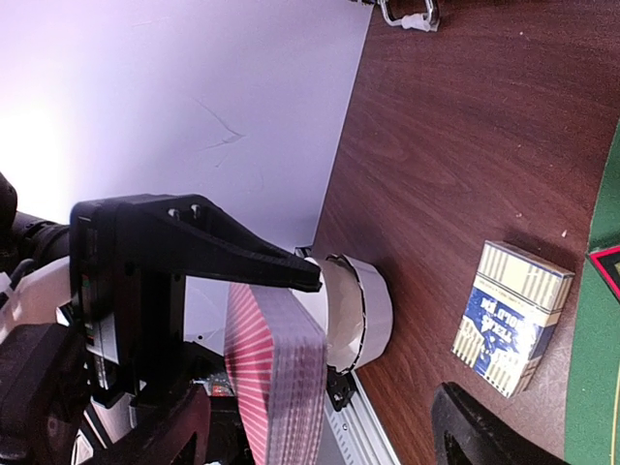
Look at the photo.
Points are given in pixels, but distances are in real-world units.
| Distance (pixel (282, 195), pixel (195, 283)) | 24.4 centimeters |
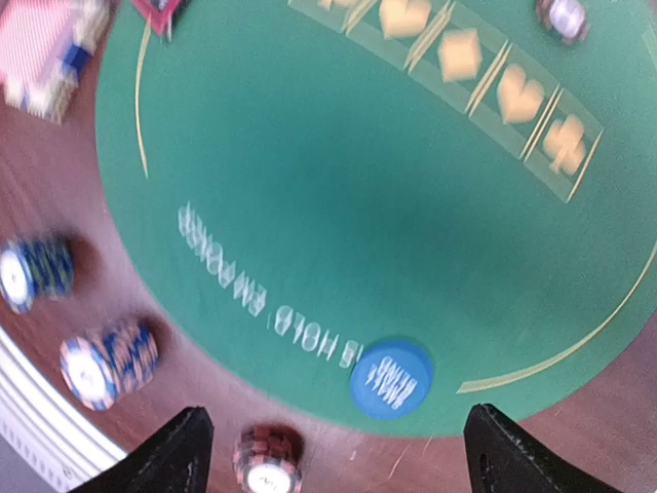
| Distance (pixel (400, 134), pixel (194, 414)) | 17.1 centimeters |
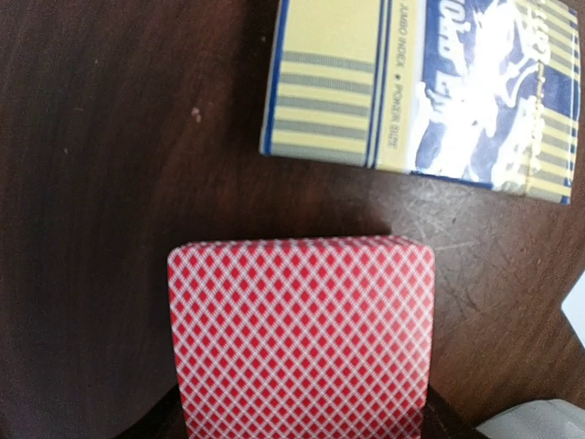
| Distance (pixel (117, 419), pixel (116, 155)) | 12.1 centimeters |
